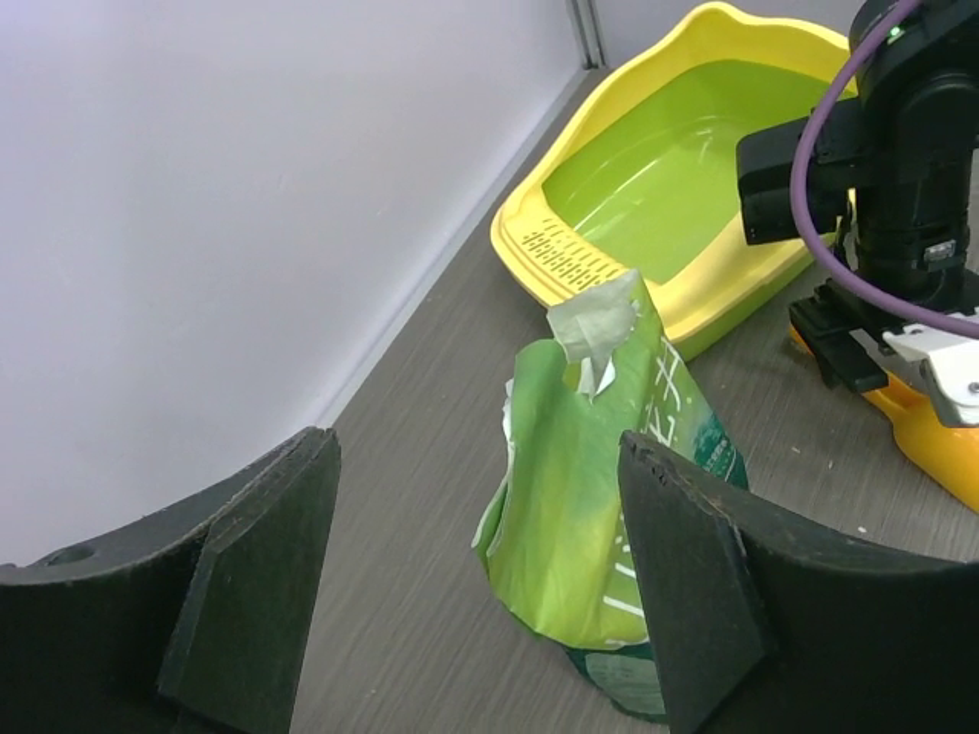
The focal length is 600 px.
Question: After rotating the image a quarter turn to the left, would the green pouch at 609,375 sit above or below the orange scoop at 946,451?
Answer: below

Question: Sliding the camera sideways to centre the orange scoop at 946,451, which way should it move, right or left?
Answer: right

